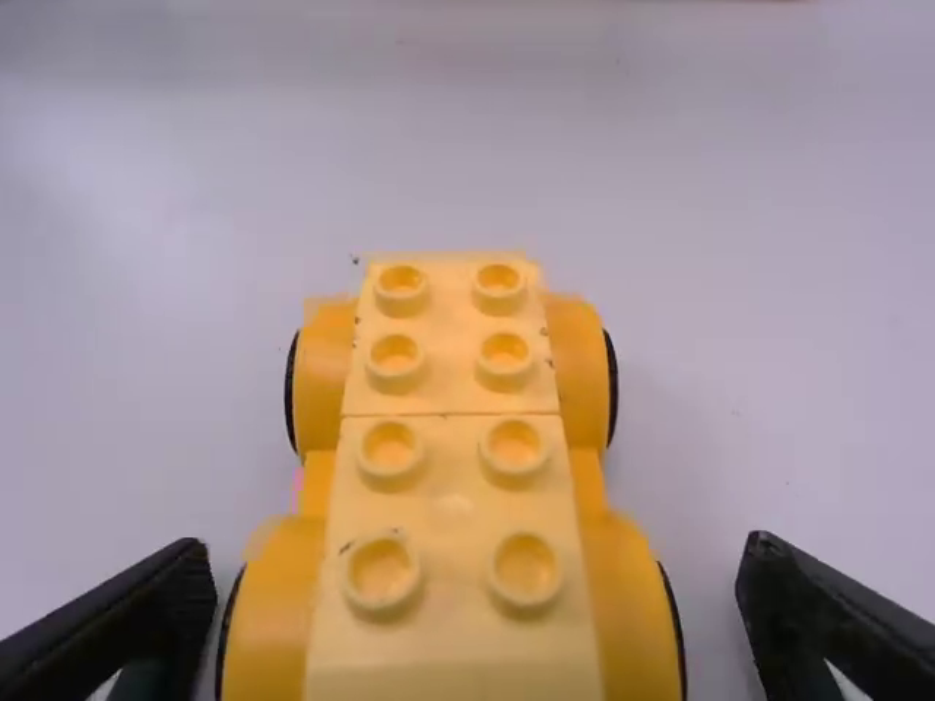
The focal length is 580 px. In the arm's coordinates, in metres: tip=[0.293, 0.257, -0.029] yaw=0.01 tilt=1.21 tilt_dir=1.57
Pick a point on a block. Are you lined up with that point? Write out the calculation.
Block: at (449, 598)
Where the gripper would land if lowered vertically: (473, 567)
Error right in the picture: about -0.003 m
Error up in the picture: about -0.014 m
Picture right, in the arm's axes = (cos(yaw), sin(yaw)) = (cos(0.01), sin(0.01)) = (1.000, 0.010)
Picture up, in the arm's axes = (-sin(yaw), cos(yaw)) = (-0.010, 1.000)
Move = error right * picture right + error up * picture up = -0.003 * (1.000, 0.010) + (-0.014) * (-0.010, 1.000) = (-0.003, -0.014) m
Goal = tip + move = (0.293, 0.257) + (-0.003, -0.014) = (0.290, 0.243) m
Distance to move = sqrt((-0.003)^2 + (-0.014)^2) = 0.014 m
Lined up (within 0.02 m)? 0.014 < 0.02, so yes
